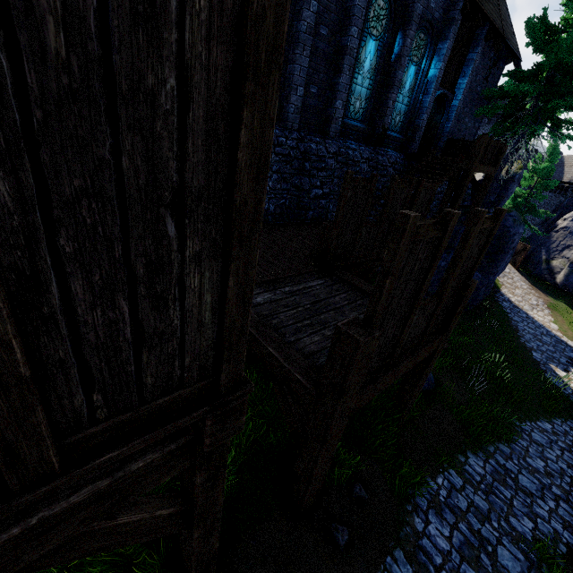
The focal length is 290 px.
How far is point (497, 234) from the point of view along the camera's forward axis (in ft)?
49.6

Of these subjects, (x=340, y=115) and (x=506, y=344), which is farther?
(x=506, y=344)

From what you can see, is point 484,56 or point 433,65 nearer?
point 433,65

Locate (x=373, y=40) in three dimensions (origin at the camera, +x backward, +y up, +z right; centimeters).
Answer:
(-1014, 870, 309)

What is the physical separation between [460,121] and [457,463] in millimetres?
17705

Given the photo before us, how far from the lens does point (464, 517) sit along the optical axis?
5648 millimetres

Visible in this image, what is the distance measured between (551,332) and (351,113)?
17.7 m

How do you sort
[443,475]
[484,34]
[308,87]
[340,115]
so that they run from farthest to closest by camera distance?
[484,34], [340,115], [308,87], [443,475]

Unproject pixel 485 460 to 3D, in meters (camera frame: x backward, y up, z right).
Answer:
(-7.43, -4.51, 5.16)

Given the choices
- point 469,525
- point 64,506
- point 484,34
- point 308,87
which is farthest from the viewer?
point 484,34

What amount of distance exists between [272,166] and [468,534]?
9.87 metres

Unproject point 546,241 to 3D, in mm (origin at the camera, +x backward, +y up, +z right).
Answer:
(-27203, 4293, 24695)

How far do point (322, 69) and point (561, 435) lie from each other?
575 inches

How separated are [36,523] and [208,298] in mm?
1431

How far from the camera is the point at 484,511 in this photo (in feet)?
19.7

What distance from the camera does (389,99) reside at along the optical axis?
11.3 m

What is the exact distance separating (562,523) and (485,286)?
44.8 feet

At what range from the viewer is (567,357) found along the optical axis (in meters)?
15.1

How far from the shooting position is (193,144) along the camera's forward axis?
1.06m

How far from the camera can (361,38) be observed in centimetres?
955

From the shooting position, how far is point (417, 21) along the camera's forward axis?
10.4 metres

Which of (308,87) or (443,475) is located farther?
(308,87)

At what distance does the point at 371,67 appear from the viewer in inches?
417
